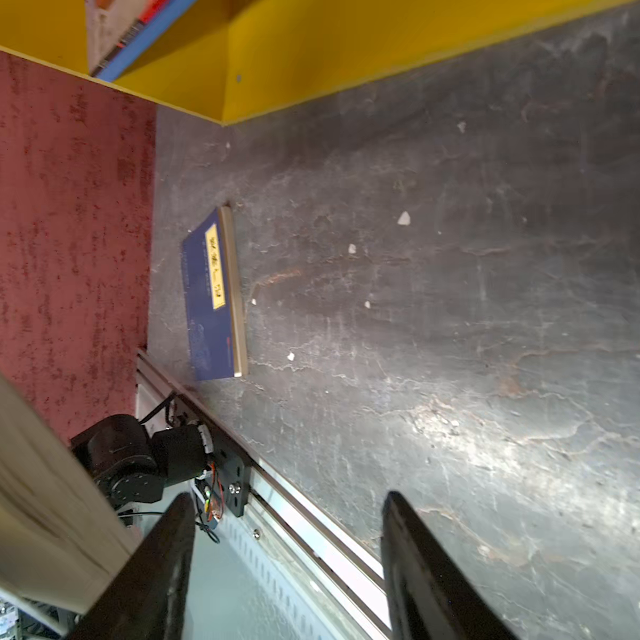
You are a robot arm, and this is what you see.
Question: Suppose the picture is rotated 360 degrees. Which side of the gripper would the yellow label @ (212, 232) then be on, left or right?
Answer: left

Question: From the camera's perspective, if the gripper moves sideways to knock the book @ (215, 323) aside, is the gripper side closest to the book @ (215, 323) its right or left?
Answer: left

